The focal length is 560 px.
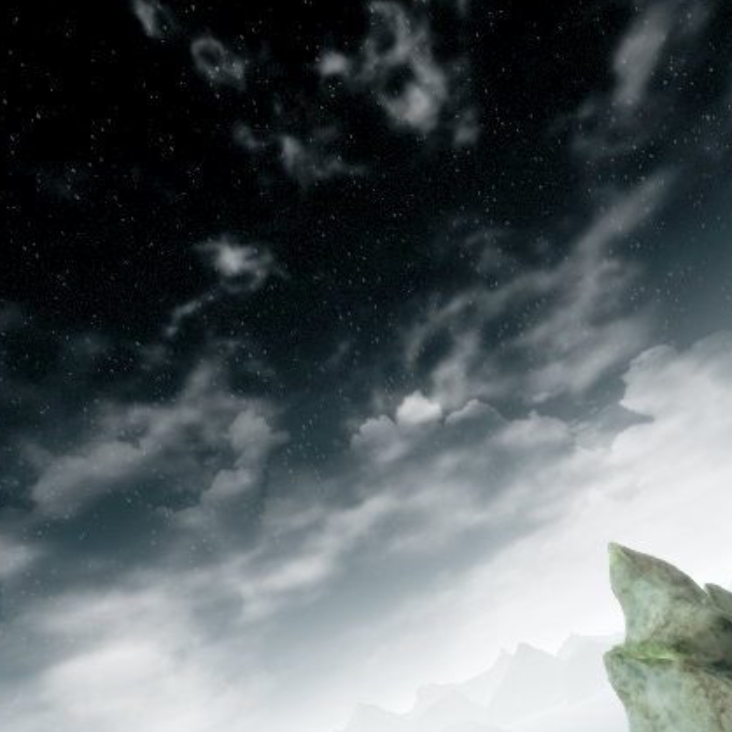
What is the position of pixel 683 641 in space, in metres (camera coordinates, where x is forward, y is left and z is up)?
(33.78, -21.05, -18.66)

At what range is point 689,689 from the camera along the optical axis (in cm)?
3185

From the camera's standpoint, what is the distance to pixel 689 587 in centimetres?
3900

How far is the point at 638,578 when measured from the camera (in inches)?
1520

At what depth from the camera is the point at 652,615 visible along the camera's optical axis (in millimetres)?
36000

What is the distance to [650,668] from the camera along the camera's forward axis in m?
33.9

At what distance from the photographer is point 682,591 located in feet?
126

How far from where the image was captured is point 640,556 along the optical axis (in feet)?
134

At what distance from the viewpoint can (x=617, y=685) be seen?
116 feet

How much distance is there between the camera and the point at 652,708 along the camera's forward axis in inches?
1297
